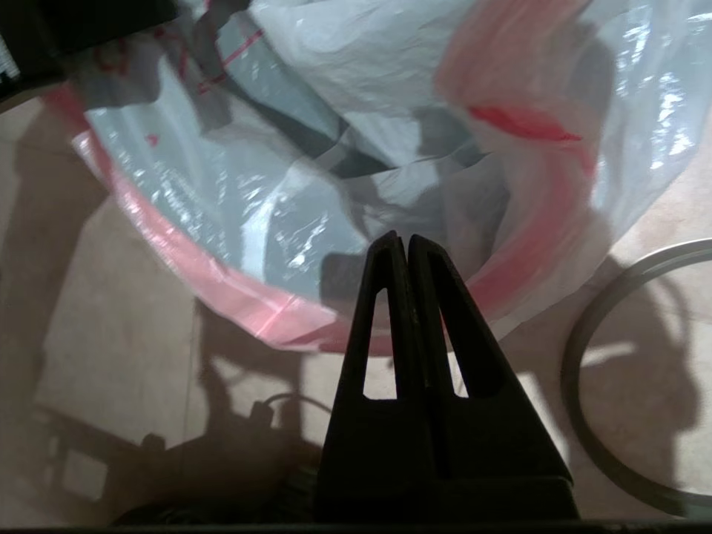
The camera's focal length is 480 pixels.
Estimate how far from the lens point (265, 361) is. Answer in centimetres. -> Depth: 53.8 centimetres.
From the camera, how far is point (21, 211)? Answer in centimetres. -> The camera is 59.9 centimetres from point (21, 211).
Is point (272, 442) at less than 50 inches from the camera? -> yes
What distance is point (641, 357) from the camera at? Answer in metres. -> Approximately 0.412 metres.
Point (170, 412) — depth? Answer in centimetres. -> Somewhere near 60.1 centimetres.
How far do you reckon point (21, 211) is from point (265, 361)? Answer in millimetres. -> roughly 362 millimetres
